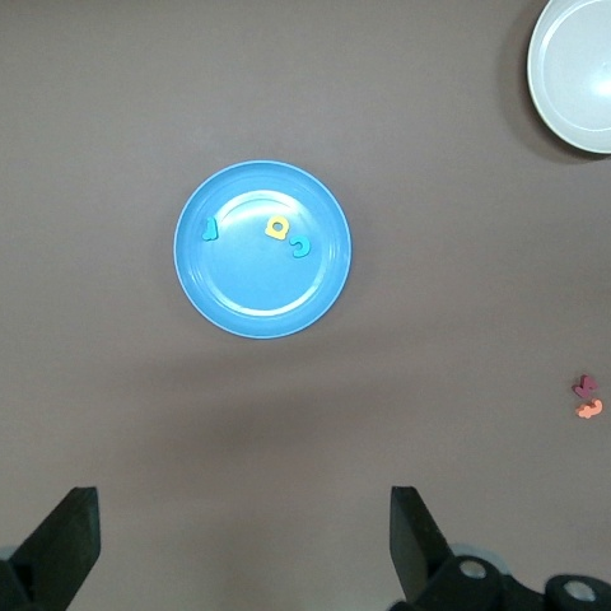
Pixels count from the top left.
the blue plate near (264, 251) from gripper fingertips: 42.7 cm
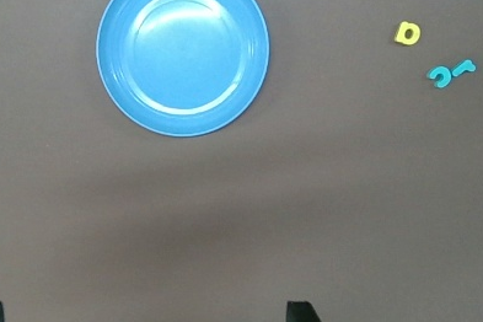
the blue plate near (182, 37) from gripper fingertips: 43.3 cm
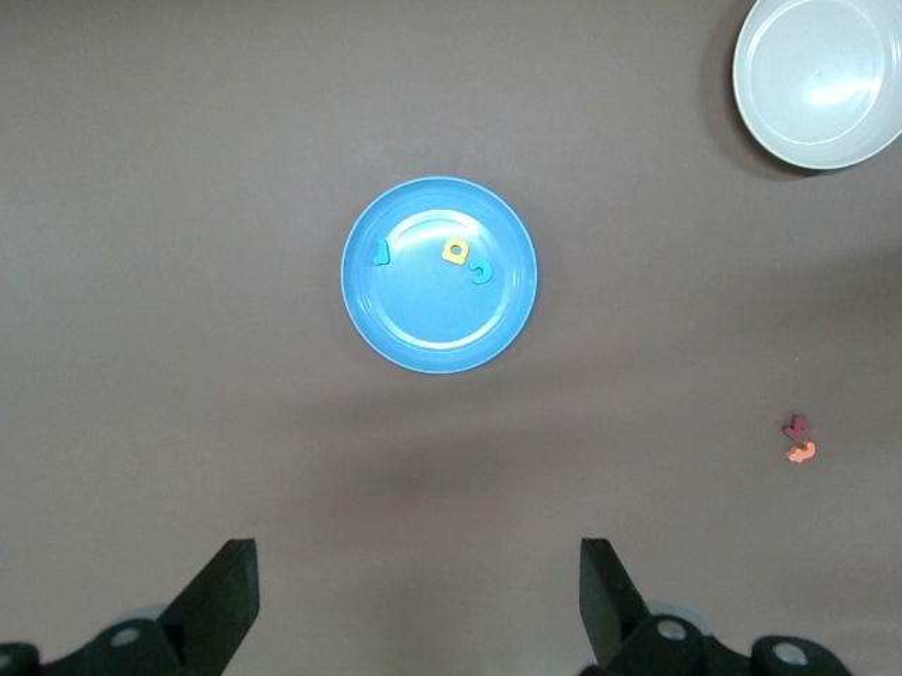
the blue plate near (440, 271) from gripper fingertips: 42.8 cm
